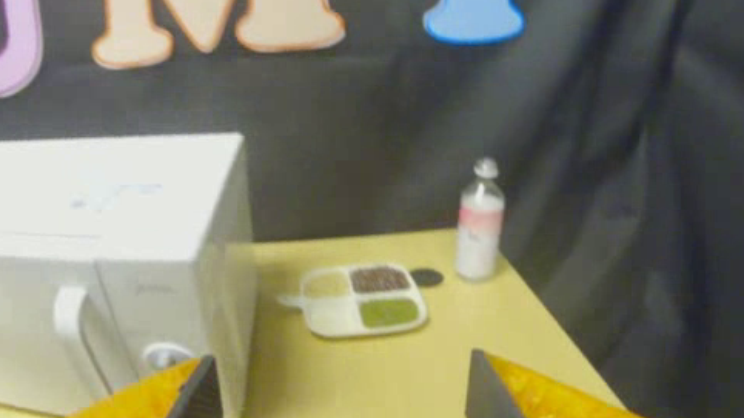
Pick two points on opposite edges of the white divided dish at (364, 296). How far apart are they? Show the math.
True size ≈ 16.9 cm
Edges: (292, 307), (421, 296)
Apparent size = sqrt((421 - 292)^2 + (307 - 296)^2) = 129 px
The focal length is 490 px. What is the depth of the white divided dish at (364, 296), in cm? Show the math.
Distance = focal length * true size / apparent size = 490 * 16.9 / 129 = 64.2 cm
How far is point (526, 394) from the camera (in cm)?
11.0
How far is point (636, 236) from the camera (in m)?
0.83
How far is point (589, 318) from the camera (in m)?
0.90
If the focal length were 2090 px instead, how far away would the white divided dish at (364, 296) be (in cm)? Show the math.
Distance = focal length * true size / apparent size = 2090 * 16.9 / 129 = 273.8 cm
